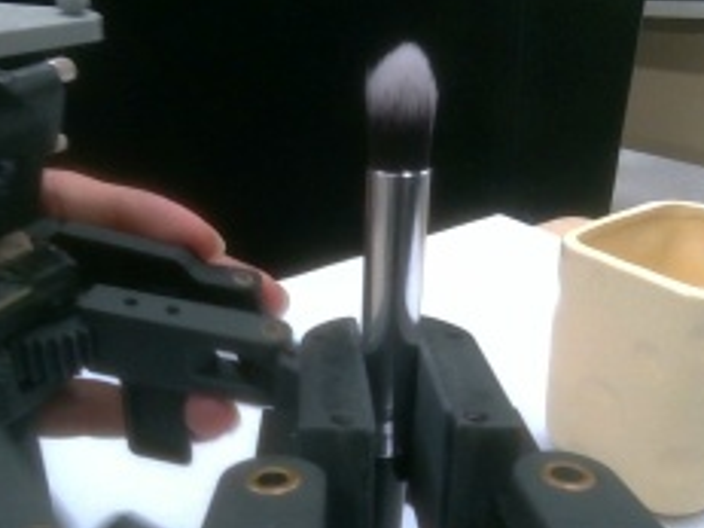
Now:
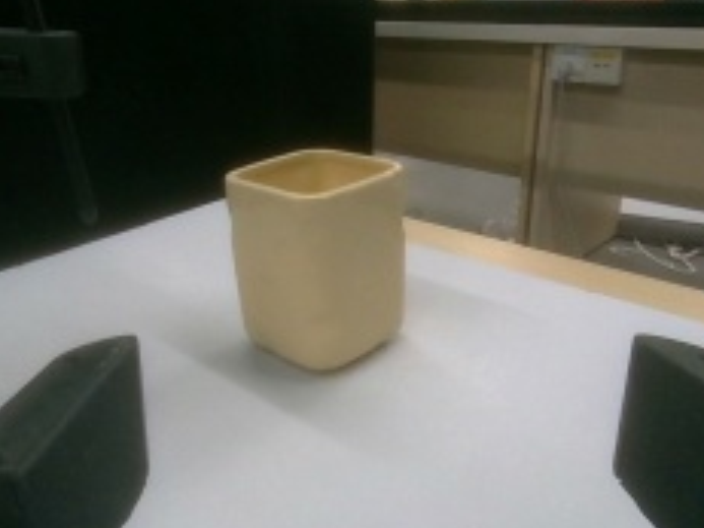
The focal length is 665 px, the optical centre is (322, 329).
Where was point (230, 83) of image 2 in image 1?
[473, 76]
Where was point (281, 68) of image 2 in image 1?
[531, 59]
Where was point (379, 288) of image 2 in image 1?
out of view
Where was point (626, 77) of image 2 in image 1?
out of view
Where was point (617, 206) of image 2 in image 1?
out of view
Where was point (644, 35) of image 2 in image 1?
out of view
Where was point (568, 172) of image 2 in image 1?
out of view
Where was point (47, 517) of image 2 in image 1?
on the gripper
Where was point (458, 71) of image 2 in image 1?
out of view
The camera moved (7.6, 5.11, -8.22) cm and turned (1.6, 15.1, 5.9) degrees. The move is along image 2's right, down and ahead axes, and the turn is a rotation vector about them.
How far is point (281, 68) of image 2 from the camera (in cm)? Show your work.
Same point in image 1: (531, 59)
Lens distortion: small
With the camera's turn undone = (531, 59) rotated by (-1.6, -15.1, -5.9) degrees = (322, 81)
Parallax in x = 322 - 281 = 41 px
Pixels from centre = 322 - 322 = 0 px
Depth = (focal length * move right - pixels from centre * move ahead) / parallax = (665 * 7.6 - 0 * (-8.22)) / 41 = (5054 - 0) / 41 = 5054 / 41 = 123.3 cm
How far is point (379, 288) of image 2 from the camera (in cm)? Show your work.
Same point in image 1: out of view, so can't triangulate
Depth ≈ 38.6 cm
